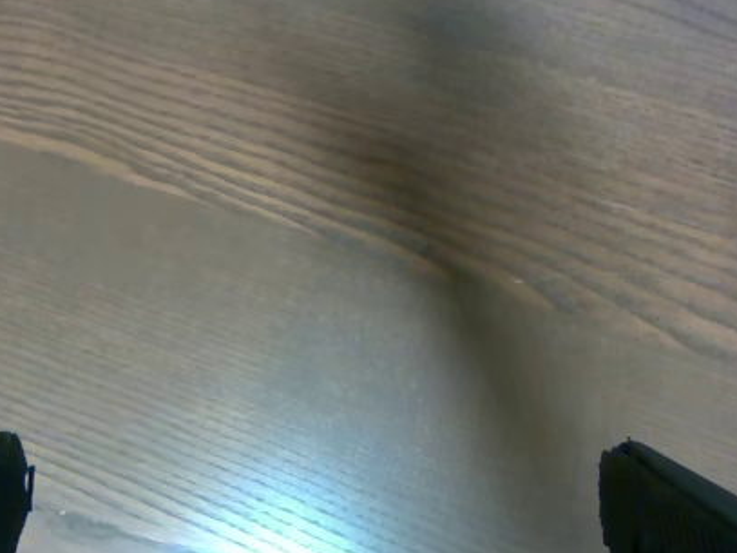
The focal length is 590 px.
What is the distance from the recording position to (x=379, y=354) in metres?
0.34

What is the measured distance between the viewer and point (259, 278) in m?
0.34

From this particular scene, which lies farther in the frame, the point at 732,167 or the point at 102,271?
the point at 732,167

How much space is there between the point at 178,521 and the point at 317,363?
4.57 inches

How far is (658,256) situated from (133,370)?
0.31 meters

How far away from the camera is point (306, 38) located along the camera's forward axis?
0.36 m

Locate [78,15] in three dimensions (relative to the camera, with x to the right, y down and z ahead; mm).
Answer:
(-189, -171, 363)

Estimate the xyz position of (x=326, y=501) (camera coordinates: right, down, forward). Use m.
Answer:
(-0.024, 0.123, 0.325)

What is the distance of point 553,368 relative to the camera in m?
0.34

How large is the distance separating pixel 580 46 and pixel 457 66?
0.08 meters

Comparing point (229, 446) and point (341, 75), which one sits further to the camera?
point (341, 75)

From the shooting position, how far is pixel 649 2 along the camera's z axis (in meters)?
0.38

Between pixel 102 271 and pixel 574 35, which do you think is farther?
pixel 574 35

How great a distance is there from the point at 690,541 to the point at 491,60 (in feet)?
1.10

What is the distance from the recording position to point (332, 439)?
33.0cm

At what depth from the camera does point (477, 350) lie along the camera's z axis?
0.34 metres

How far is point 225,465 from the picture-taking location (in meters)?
0.33

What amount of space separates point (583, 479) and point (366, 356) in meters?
0.13

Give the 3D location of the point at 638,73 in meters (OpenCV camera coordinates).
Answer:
(0.163, -0.124, 0.369)

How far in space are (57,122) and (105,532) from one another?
0.25 meters

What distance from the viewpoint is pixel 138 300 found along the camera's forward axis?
1.105 feet
